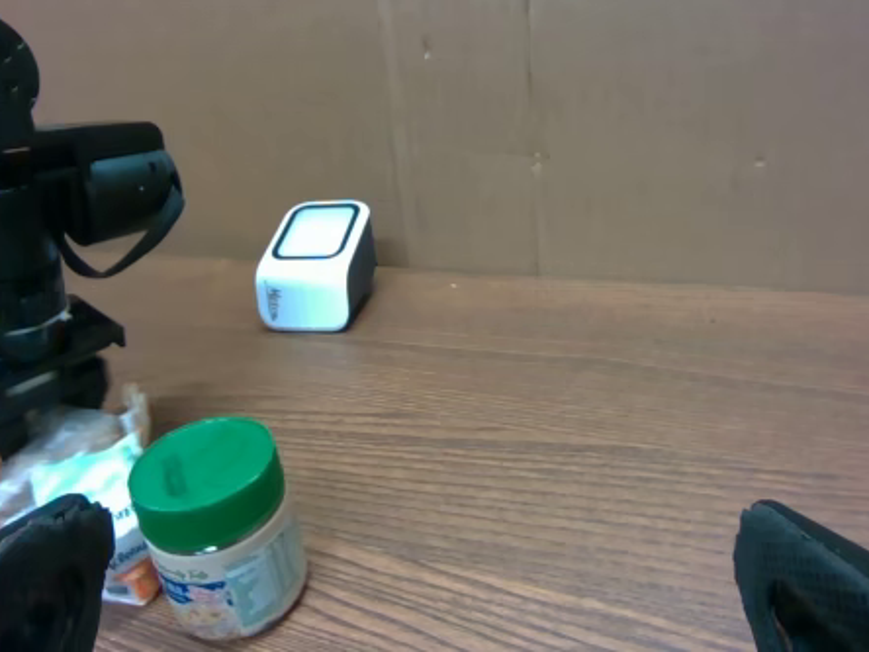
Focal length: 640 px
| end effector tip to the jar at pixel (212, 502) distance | 195 mm. |
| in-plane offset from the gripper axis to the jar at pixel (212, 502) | Left: 92 mm, down: 114 mm. |
